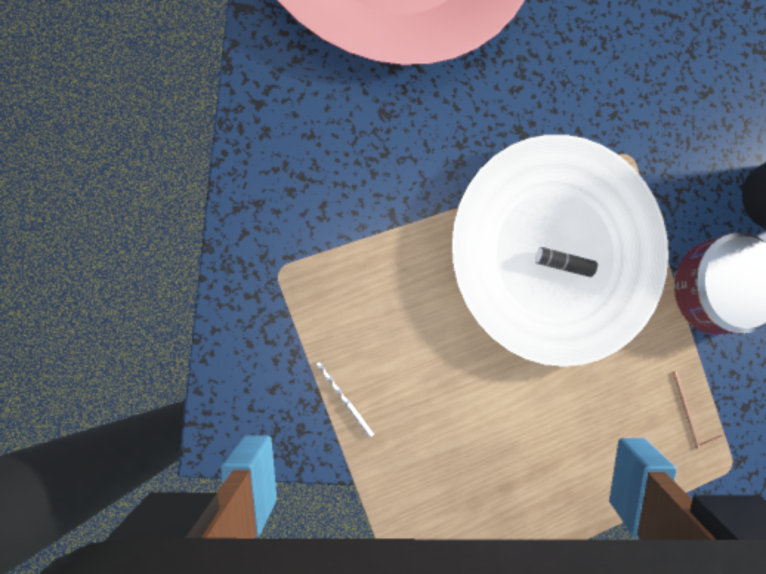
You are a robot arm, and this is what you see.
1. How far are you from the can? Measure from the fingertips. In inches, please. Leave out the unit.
14.2
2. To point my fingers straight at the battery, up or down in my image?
up
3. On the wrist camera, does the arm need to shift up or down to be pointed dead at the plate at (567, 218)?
up
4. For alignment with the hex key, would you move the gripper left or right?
right
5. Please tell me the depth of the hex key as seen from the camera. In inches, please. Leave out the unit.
15.8
